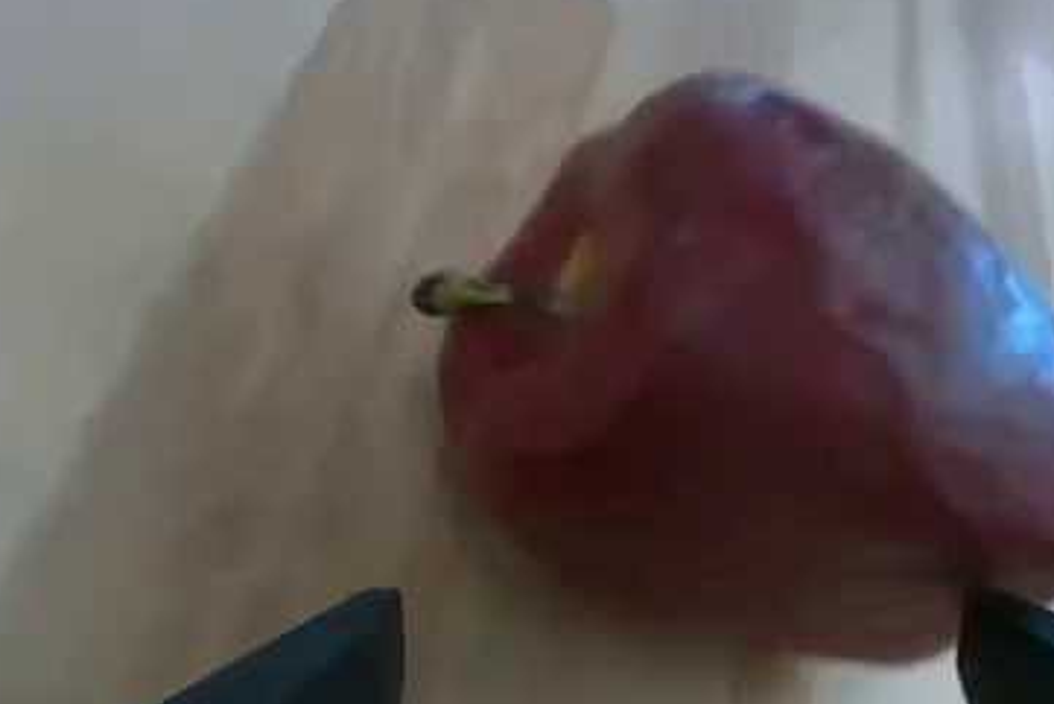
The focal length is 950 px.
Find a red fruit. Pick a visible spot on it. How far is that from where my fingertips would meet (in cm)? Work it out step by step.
Where the fingertips would meet: pixel (701, 634), depth ≈ 11.0 cm
Red fruit: pixel (760, 395), depth ≈ 9.4 cm
Ahead = object depth - fingertip depth = 9.4 - 11.0 = -1.6 cm
Right of the fingertips ≈ 0.4 cm
Down from the fingertips ≈ -2.6 cm
Straight-line distance = sqrt(ahead^2 + right^2 + down^2) = sqrt((-1.6)^2 + 0.4^2 + (-2.6)^2) = 3.1 cm
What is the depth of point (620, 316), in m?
0.098
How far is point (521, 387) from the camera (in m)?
0.108
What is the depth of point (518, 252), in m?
0.120
